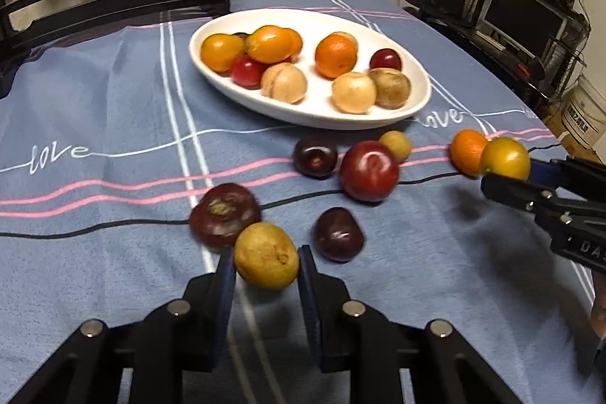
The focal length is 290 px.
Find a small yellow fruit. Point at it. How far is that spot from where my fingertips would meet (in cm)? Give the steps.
Where the fingertips would meet: pixel (264, 254), depth ≈ 13.1 cm
Small yellow fruit: pixel (266, 262), depth ≈ 10.6 cm
Forward = object depth - fingertip depth = 10.6 - 13.1 = -2.5 cm
Right of the fingertips ≈ 0.1 cm
Down from the fingertips ≈ -0.3 cm
Distance = √(forward² + right² + down²) = √((-2.5)² + 0.1² + (-0.3)²) = 2.5 cm
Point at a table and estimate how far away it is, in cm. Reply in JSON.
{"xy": [75, 257], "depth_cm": 14.7}
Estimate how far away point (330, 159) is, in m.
0.19
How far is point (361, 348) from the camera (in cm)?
6.2
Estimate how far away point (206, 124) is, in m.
0.23
